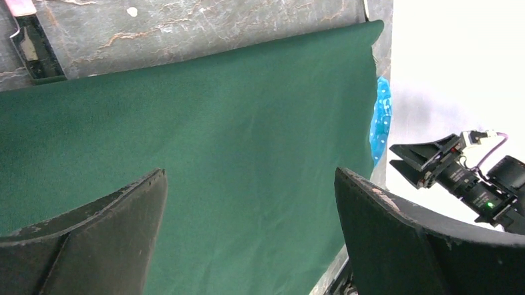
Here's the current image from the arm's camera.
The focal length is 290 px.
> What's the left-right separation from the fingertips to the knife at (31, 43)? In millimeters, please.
125 to the left
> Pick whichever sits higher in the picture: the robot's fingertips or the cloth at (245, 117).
the cloth at (245, 117)
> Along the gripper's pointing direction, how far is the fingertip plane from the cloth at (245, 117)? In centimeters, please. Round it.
13
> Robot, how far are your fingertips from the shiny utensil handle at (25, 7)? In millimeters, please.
153
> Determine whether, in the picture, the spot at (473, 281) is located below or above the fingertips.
below
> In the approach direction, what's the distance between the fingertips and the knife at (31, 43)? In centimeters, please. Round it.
7
